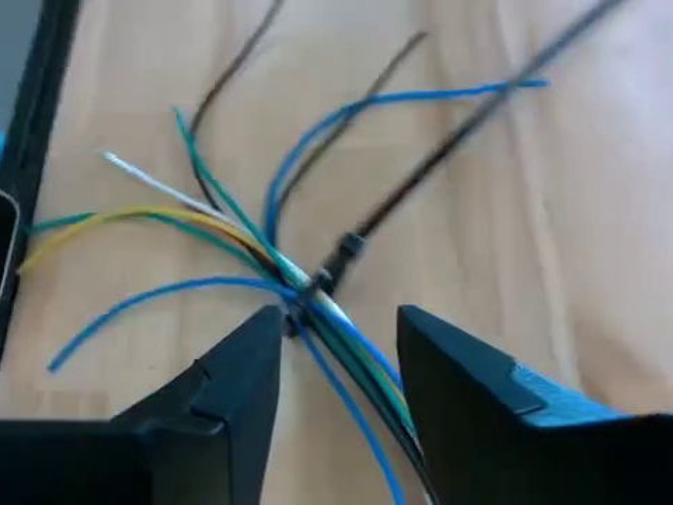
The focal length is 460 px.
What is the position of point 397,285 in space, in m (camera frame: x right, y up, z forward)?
(0.021, -0.012, 0.164)

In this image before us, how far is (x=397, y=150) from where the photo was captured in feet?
0.594

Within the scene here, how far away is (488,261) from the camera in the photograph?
0.546 feet

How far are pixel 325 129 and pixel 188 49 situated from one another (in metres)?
0.075

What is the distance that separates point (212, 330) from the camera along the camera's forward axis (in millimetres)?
158

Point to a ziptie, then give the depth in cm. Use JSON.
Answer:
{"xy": [345, 256], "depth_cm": 16.5}

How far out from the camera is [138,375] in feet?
0.506

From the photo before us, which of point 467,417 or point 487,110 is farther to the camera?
point 487,110

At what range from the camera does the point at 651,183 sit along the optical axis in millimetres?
176

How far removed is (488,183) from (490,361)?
11.3 cm

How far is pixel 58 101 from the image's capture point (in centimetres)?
19.1

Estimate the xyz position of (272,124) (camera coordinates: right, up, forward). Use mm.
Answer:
(-26, 53, 185)

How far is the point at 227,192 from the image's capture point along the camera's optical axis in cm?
17.6

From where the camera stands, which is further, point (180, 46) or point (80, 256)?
point (180, 46)

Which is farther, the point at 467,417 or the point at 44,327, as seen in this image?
the point at 44,327

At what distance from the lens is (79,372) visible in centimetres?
15.4

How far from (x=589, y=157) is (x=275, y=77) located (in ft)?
0.425

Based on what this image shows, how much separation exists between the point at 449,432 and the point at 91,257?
146mm
